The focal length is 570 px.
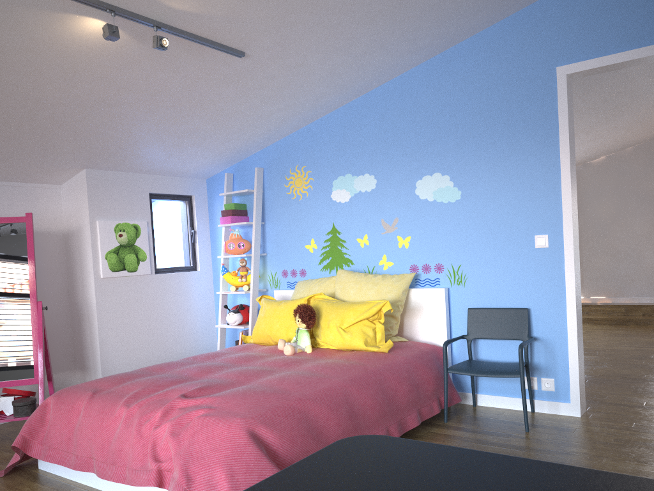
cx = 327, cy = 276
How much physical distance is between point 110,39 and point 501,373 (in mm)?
2711

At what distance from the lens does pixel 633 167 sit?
894cm

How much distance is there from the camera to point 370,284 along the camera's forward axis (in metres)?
3.94

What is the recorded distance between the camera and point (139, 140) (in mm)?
4038

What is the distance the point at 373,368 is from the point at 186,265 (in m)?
2.55

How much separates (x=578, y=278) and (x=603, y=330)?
546cm

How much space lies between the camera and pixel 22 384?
371cm

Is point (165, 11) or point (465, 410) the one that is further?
point (465, 410)

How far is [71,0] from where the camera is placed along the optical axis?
2.40 m

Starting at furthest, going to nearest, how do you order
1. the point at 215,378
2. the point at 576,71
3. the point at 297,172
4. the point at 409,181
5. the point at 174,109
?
the point at 297,172, the point at 409,181, the point at 174,109, the point at 576,71, the point at 215,378

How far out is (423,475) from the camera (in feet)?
2.81

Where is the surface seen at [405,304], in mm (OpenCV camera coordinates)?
(559, 200, 4039)

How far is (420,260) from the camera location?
404 cm

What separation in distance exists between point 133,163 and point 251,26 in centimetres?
191

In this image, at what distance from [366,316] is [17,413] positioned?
91.0 inches

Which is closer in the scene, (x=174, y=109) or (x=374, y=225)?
(x=174, y=109)

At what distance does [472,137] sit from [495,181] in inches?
13.5

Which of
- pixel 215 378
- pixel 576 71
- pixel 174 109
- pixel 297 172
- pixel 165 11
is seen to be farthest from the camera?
pixel 297 172

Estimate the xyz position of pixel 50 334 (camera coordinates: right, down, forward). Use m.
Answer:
(-2.16, 0.45, 4.41)

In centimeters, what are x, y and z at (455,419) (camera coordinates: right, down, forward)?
(81, 90, 356)

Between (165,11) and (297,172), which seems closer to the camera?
(165,11)

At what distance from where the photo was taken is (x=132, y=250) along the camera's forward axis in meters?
4.59

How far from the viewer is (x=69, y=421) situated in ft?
9.48
